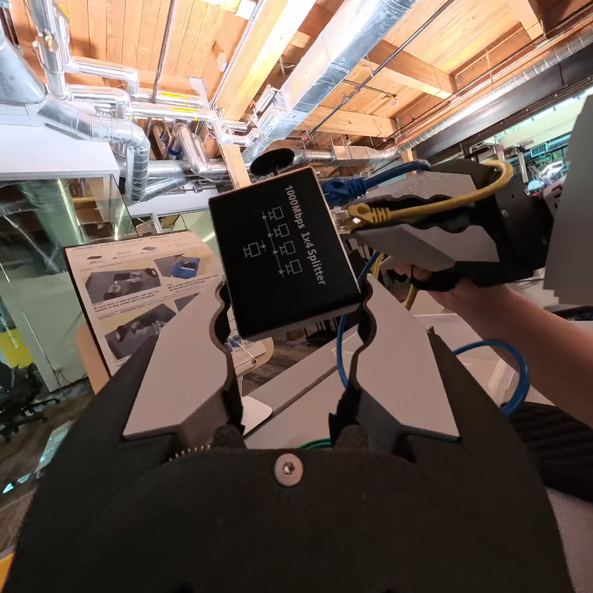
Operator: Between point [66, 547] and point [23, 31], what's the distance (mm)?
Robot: 3625 millimeters
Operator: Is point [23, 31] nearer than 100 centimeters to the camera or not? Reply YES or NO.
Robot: NO
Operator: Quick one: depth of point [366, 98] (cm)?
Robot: 457.6 centimeters
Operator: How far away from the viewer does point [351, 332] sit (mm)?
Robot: 965 millimeters
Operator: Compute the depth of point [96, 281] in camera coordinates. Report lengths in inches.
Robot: 19.6 inches
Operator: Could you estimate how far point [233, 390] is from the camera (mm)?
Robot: 75 millimeters
